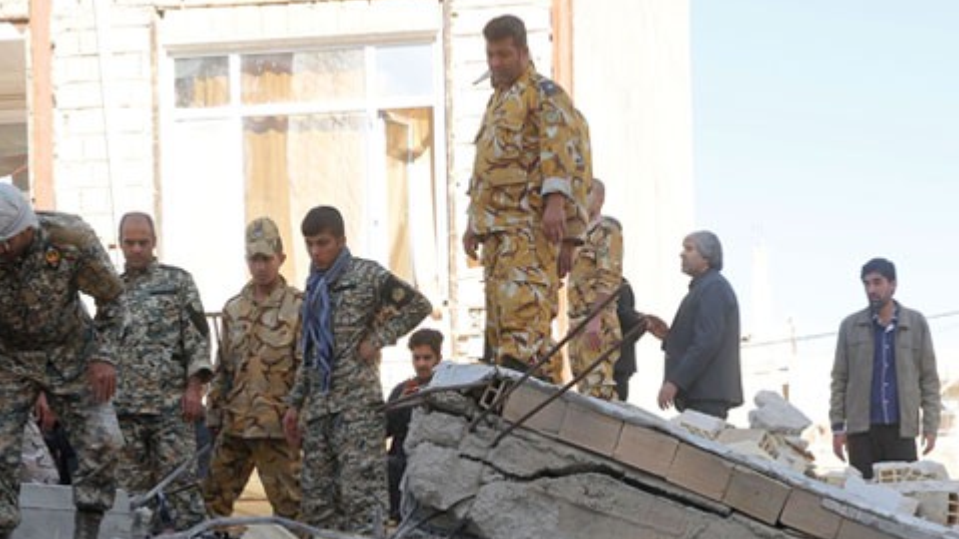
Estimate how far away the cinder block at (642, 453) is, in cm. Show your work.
Edge pixels: (618, 440), (673, 459)
Real size ≈ 23.6 cm
Apparent size = sqrt((673 - 618)^2 + (459 - 440)^2) = 58 px
Focal length ≈ 1890 px
Depth = focal length * real size / apparent size = 1890 * 23.6 / 58 = 769.0 cm
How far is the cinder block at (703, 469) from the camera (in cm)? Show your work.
Edge pixels: (671, 461), (728, 483)
Real size ≈ 24.8 cm
Apparent size = sqrt((728 - 671)^2 + (483 - 461)^2) = 61 px
Depth = focal length * real size / apparent size = 1890 * 24.8 / 61 = 768.4 cm
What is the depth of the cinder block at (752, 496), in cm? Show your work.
Edge pixels: (728, 483), (783, 507)
Real size ≈ 24.3 cm
Apparent size = sqrt((783 - 728)^2 + (507 - 483)^2) = 60 px
Depth = focal length * real size / apparent size = 1890 * 24.3 / 60 = 765.5 cm
